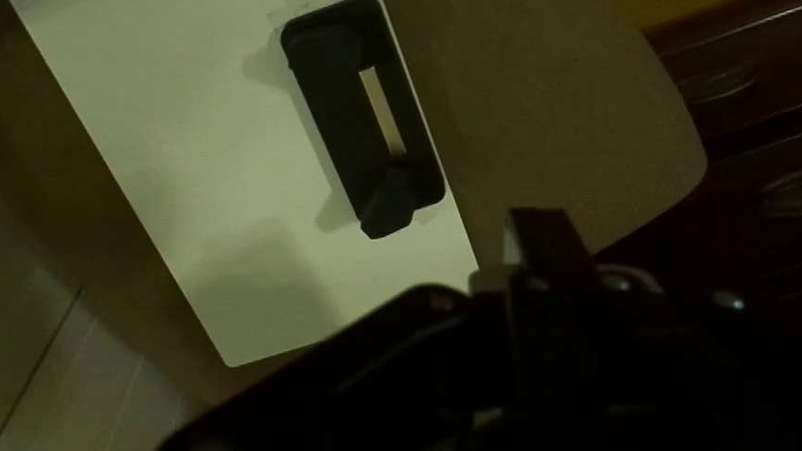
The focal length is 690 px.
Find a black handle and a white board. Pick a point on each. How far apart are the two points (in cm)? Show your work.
Black handle: pixel (338, 44), depth ≈ 37.9 cm
White board: pixel (156, 8), depth ≈ 38.4 cm
Offset across the image ≈ 10.5 cm
Depth offset = 38.4 − 37.9 = 0.5 cm
Total distance = √(offset across the image² + depth offset²) = √(10.5² + 0.5²) = 10.5 cm
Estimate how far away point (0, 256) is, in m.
0.608
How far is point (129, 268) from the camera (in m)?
0.468
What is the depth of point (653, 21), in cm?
90.9
